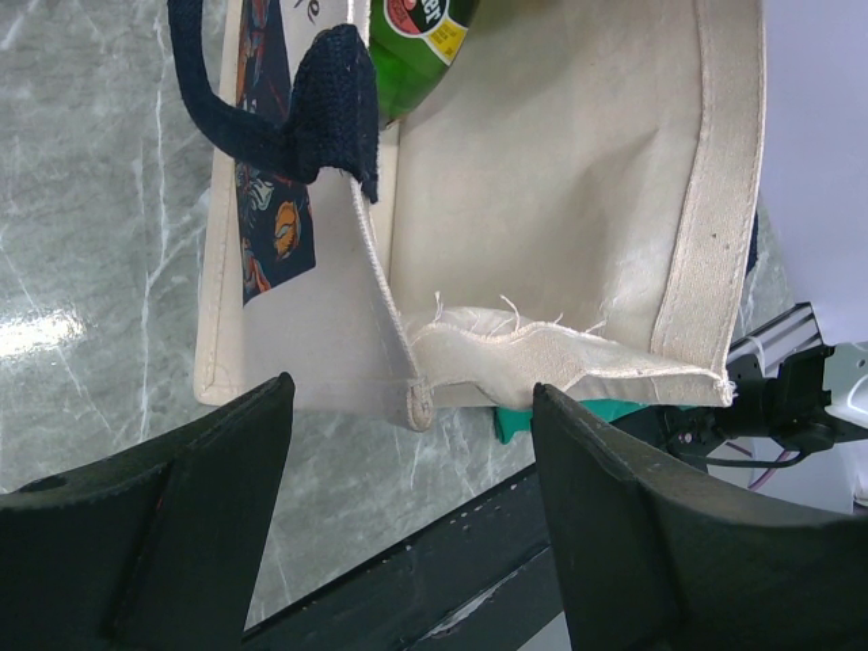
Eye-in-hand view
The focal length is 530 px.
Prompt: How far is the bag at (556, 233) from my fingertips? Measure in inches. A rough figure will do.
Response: Looks like 7 inches.

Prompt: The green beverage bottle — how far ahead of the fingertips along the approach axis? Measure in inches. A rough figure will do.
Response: Around 10 inches forward.

